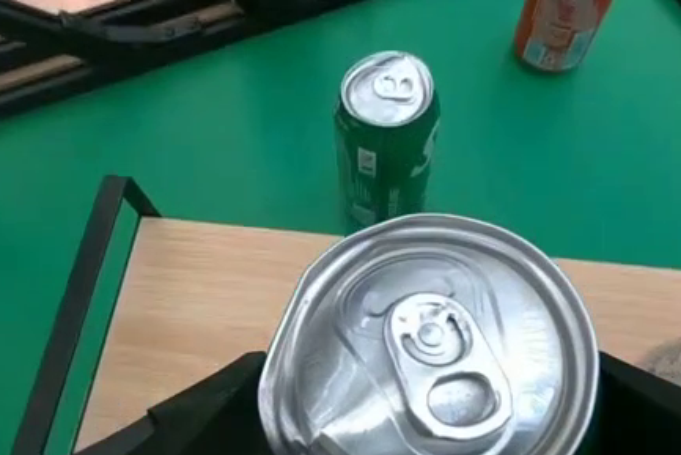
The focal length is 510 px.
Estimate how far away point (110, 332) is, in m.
0.220
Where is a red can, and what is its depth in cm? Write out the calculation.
Pixel: (566, 36)
Edges: (516, 36), (593, 36)
Size in pixels = 593 − 516 = 77 px
Real size ≈ 6.2 cm
Distance from the camera = focal length × real size ÷ size in pixels = 510 × 6.2 ÷ 77 = 41.1 cm
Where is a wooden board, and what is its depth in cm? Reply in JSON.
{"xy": [209, 276], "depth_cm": 23.1}
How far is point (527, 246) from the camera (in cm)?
9.4
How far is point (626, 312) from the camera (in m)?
0.227
